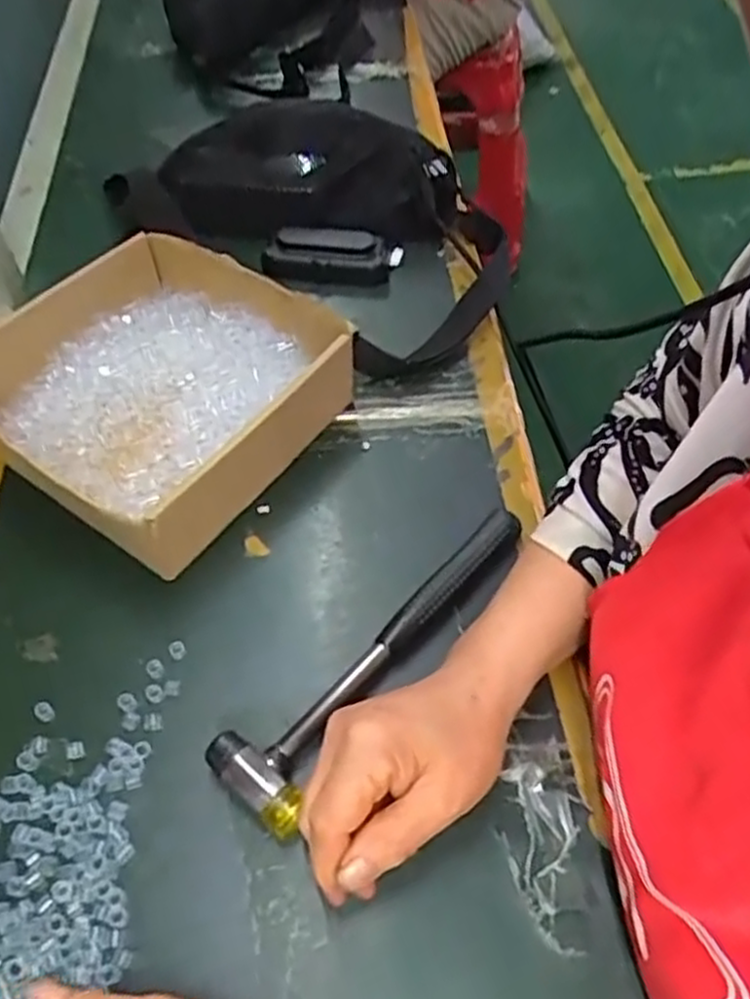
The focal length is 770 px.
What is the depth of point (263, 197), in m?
0.633
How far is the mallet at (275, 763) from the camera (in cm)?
46.3
